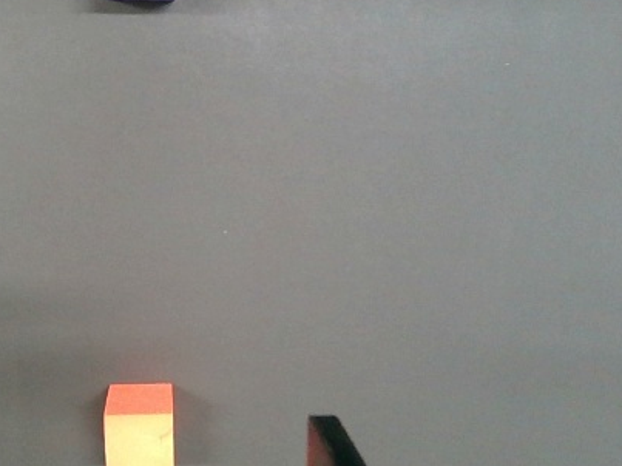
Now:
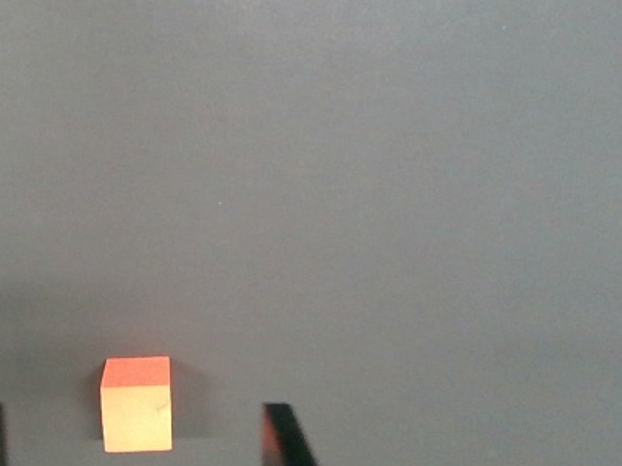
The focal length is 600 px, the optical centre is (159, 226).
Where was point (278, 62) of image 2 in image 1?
[285, 94]
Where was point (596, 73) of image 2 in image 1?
[597, 110]
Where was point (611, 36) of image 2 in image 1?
[612, 74]
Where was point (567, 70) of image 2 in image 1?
[568, 106]
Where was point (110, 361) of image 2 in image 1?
[113, 388]
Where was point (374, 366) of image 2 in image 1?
[376, 396]
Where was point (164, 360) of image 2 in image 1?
[167, 387]
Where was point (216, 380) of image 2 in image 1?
[219, 408]
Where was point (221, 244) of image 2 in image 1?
[226, 273]
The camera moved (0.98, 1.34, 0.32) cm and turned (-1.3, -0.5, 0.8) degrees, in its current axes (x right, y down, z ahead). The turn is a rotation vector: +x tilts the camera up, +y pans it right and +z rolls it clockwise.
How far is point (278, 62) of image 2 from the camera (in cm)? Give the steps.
Match in image 1: (285, 94)
Lens distortion: small
With the camera's turn undone = (285, 94) rotated by (1.3, 0.5, -0.8) degrees = (289, 78)
Disparity in y = 78 - 62 = 16 px
Pixels from centre = 78 - 226 = -148 px
Depth = (focal length * move down - pixels from centre * move ahead) / disparity = (600 * 1.34 - (-148) * 0.32) / 16 = (804 - (-47.36)) / 16 = 851.36 / 16 = 53.2 cm
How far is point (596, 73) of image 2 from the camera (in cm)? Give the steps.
Match in image 1: (597, 110)
Lens distortion: small
With the camera's turn undone = (597, 110) rotated by (1.3, 0.5, -0.8) degrees = (605, 89)
Disparity in y = 89 - 73 = 16 px
Pixels from centre = 89 - 226 = -137 px
Depth = (focal length * move down - pixels from centre * move ahead) / disparity = (600 * 1.34 - (-137) * 0.32) / 16 = (804 - (-43.84)) / 16 = 847.84 / 16 = 53.0 cm
